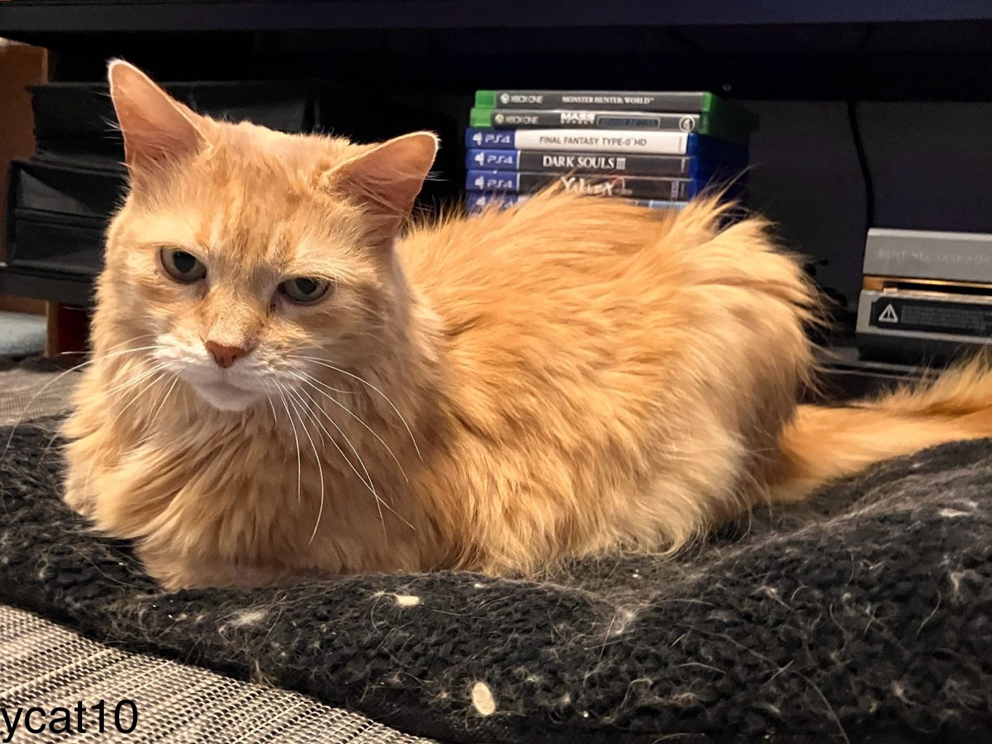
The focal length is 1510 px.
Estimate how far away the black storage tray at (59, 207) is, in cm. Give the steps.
Edges: (68, 158), (67, 271)
Real size ≈ 9.1 cm
Apparent size = √((68 - 67)² + (271 - 158)²) = 113 px
Depth = focal length · real size / apparent size = 1510 · 9.1 / 113 = 121.6 cm
